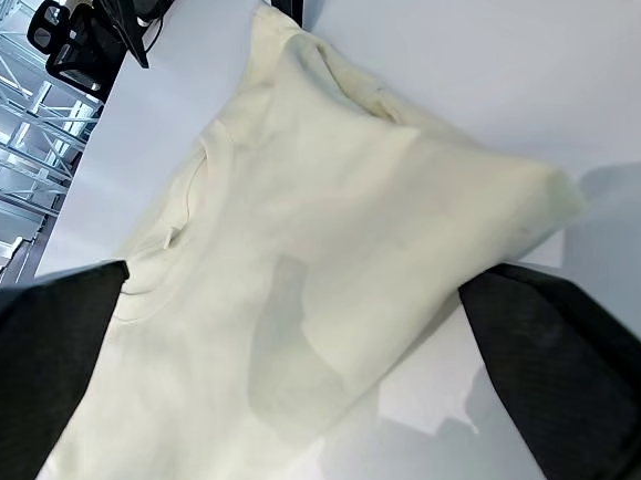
larger camera distance the spot at x=247, y=327 or the spot at x=185, y=215	the spot at x=185, y=215
larger camera distance the shirt at x=291, y=236 or the spot at x=202, y=192	the spot at x=202, y=192
larger camera distance the spot at x=443, y=384 or the spot at x=536, y=291	the spot at x=443, y=384
